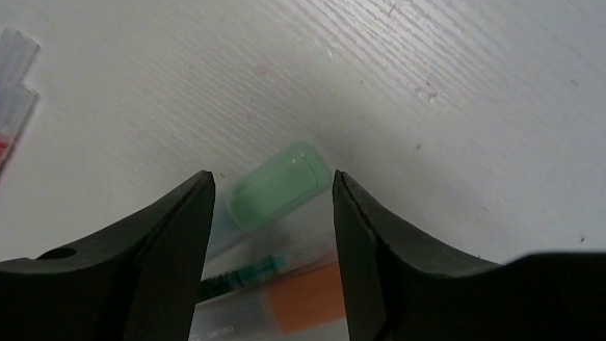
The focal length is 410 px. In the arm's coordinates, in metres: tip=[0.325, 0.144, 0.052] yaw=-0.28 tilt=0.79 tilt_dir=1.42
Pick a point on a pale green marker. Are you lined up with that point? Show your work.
Pale green marker: pixel (295, 176)
Where the gripper would land, going straight down: (287, 163)
Offset right in the picture: about 0.005 m
Offset up in the picture: about -0.006 m
Picture right, in the arm's axes = (cos(yaw), sin(yaw)) = (cos(-0.28), sin(-0.28)) = (0.961, -0.276)
Picture up, in the arm's axes = (-sin(yaw), cos(yaw)) = (0.276, 0.961)
Move = offset right * picture right + offset up * picture up = 0.005 * (0.961, -0.276) + (-0.006) * (0.276, 0.961) = (0.003, -0.007) m
New position = tip + move = (0.325, 0.144) + (0.003, -0.007) = (0.328, 0.137) m
Length of the move = sqrt(0.003^2 + (-0.007)^2) = 0.008 m
Lined up (within 0.02 m)? 0.008 < 0.02, so yes
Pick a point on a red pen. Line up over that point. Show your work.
Red pen: pixel (14, 103)
Where the gripper would land, going straight down: (287, 163)
Offset right in the picture: about -0.135 m
Offset up in the picture: about 0.026 m
Picture right, in the arm's axes = (cos(yaw), sin(yaw)) = (cos(-0.28), sin(-0.28)) = (0.961, -0.276)
Picture up, in the arm's axes = (-sin(yaw), cos(yaw)) = (0.276, 0.961)
Move = offset right * picture right + offset up * picture up = -0.135 * (0.961, -0.276) + 0.026 * (0.276, 0.961) = (-0.123, 0.062) m
New position = tip + move = (0.325, 0.144) + (-0.123, 0.062) = (0.202, 0.206) m
Length of the move = sqrt((-0.123)^2 + 0.062^2) = 0.138 m
Lined up before the move (within 0.02 m)? 0.138 >= 0.02, so no
